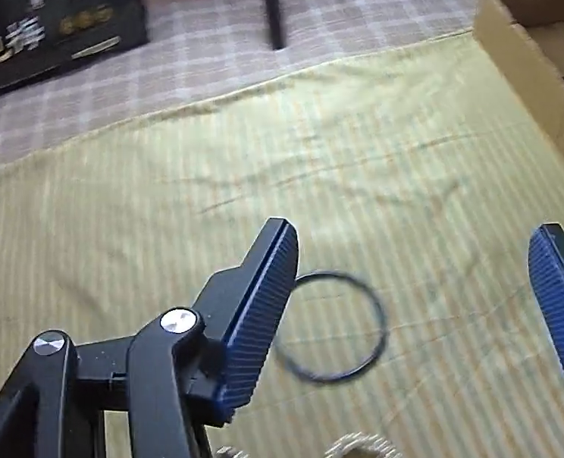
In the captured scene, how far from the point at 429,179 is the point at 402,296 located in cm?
9.2

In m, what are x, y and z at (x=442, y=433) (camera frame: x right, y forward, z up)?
(0.081, 0.240, -0.122)

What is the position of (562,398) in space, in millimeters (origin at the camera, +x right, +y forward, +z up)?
(157, 234, -114)

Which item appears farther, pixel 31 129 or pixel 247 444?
pixel 31 129

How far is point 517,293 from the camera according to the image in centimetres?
27.2

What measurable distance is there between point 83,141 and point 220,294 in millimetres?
329

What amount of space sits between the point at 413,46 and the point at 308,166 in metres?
0.164

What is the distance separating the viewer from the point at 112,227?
1.081 feet

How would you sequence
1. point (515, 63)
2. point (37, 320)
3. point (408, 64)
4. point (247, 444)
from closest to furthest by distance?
point (247, 444)
point (37, 320)
point (515, 63)
point (408, 64)

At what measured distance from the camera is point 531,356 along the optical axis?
0.825 ft

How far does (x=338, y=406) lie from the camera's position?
25.8 cm

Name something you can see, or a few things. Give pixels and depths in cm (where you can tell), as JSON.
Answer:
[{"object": "thin black ring", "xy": [331, 329]}, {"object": "yellow striped cloth", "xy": [104, 224], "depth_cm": 33.1}]

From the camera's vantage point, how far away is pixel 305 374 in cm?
26.8

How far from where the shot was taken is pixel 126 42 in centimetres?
42.2

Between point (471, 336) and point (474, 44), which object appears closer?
point (471, 336)

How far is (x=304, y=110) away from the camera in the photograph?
0.364 m

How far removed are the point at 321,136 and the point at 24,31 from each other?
308mm

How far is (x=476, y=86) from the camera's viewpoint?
1.176 ft
